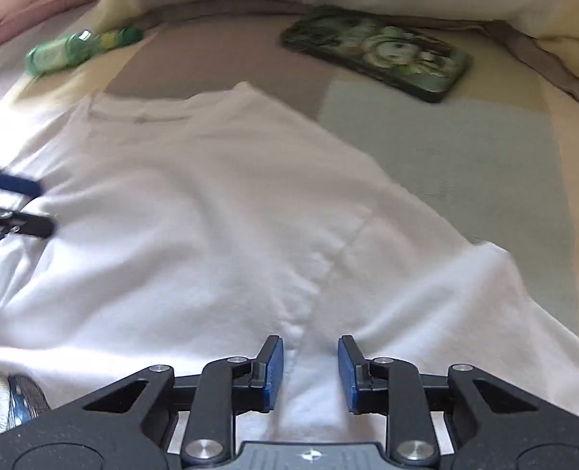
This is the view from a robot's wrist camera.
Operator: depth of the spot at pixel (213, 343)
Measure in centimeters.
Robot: About 18.1 cm.
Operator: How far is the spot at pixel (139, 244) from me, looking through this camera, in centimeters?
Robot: About 23.1 cm.
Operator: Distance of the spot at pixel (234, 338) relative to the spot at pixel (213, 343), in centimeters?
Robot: About 1.2 cm.
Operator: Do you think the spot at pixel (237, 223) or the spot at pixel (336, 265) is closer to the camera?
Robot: The spot at pixel (336, 265).
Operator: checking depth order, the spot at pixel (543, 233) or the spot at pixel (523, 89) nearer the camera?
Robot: The spot at pixel (543, 233).
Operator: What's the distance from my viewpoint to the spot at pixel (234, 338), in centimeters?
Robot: About 18.0 cm.
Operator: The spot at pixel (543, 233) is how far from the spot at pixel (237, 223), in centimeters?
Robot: About 19.5 cm.
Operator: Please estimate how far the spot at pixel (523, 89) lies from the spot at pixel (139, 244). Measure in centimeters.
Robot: About 33.7 cm.
